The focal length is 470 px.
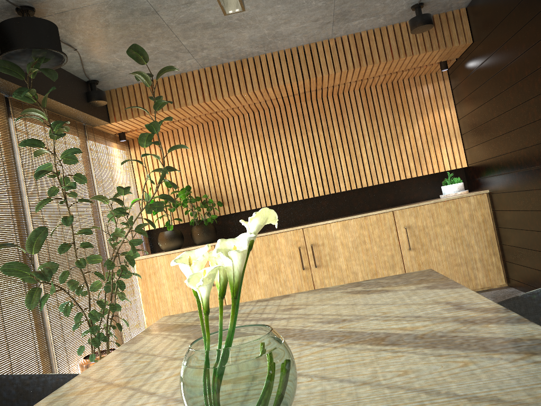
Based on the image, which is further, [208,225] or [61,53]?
[208,225]

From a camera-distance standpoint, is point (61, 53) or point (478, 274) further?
point (478, 274)

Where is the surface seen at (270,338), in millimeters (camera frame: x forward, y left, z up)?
(1131, -1, -326)

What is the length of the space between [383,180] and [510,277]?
210 cm

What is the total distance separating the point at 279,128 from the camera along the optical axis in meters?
7.01

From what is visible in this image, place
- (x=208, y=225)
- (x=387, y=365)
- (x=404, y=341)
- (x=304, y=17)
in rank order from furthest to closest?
(x=208, y=225) > (x=304, y=17) > (x=404, y=341) > (x=387, y=365)

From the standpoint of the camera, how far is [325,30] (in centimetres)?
553

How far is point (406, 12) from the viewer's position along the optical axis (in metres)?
5.46

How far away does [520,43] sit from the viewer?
4512mm

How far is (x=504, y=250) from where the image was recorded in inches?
235

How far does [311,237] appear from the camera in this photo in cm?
633

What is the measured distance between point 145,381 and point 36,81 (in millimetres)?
3794

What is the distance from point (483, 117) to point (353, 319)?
460cm

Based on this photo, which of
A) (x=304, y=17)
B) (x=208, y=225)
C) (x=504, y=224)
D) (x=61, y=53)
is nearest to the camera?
(x=61, y=53)

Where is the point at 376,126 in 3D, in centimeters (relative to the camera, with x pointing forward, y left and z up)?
(686, -156, 112)

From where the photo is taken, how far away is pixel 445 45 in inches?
225

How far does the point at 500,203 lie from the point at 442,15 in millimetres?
2413

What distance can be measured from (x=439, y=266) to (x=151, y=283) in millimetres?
3905

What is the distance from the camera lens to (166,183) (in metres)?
6.89

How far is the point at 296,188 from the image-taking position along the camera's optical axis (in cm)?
717

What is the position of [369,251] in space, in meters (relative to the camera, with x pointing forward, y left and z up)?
(6.25, -1.31, -0.64)

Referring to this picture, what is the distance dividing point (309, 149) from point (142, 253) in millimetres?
2913

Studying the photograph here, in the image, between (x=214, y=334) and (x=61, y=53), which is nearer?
(x=214, y=334)
